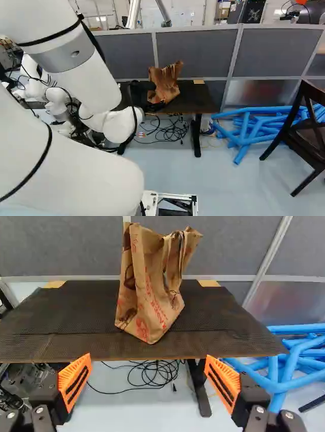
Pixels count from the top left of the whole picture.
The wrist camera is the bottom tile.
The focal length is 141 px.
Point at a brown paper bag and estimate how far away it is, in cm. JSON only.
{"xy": [146, 299], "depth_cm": 40.4}
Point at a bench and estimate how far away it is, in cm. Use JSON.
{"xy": [55, 323], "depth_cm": 58.0}
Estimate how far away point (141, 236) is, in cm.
30.8
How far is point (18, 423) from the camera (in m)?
0.098
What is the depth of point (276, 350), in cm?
47.7
